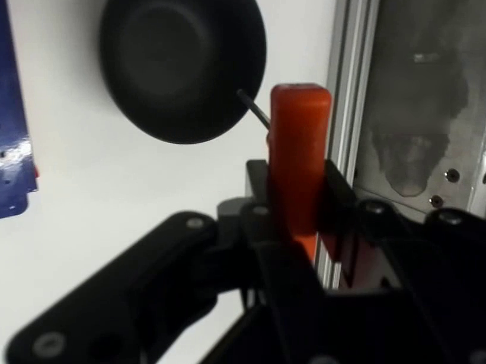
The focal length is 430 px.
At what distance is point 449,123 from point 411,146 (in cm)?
5.4

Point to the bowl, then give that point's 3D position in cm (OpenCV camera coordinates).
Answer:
(170,54), at (-7.6, -13.4, 45.5)

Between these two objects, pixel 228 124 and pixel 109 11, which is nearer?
pixel 109 11

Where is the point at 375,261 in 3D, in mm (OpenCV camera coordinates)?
(32, 20, 108)

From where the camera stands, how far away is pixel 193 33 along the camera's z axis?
463 mm

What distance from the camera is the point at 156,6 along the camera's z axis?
0.43 meters

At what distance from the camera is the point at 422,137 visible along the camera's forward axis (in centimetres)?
50.9

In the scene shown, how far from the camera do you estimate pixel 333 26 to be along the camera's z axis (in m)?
0.57

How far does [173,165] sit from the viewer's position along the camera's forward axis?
49.4 centimetres

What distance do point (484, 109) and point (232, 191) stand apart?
0.29 meters

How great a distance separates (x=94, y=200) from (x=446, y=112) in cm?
39.0

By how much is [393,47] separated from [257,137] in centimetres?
20.3

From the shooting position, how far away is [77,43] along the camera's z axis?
0.41 m

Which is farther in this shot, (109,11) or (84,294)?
(109,11)

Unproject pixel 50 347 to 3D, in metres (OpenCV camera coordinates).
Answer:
(-0.035, 0.030, 0.077)

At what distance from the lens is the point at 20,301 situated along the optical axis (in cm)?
43.7

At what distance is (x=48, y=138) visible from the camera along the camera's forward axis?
1.361ft

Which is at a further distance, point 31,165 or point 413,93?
point 413,93
